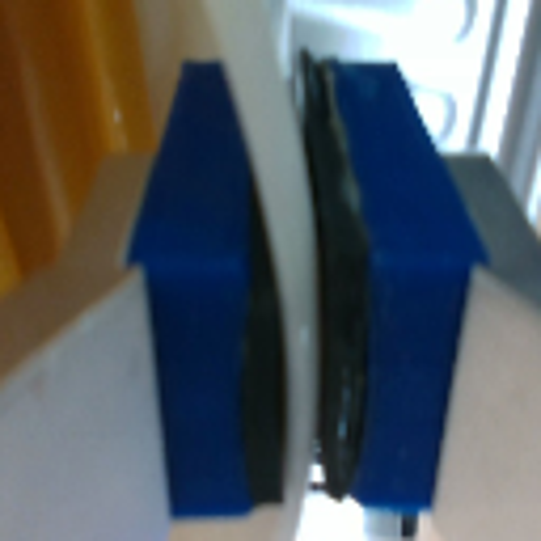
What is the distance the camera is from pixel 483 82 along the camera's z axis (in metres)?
0.245

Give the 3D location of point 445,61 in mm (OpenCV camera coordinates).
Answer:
(80, -71, 240)

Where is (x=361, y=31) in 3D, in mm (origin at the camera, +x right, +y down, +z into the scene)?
(39, -78, 229)

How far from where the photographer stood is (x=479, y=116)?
0.249m

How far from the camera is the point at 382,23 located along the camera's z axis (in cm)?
22.6

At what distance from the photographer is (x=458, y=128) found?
0.248 metres

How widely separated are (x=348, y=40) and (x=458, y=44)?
0.168 ft

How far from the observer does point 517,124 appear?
0.248m

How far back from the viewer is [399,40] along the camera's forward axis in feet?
0.757

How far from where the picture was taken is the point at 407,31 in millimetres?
229

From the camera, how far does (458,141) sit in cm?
24.9

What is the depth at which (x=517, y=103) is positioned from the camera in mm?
246

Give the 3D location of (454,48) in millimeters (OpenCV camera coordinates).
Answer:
(83, -75, 239)
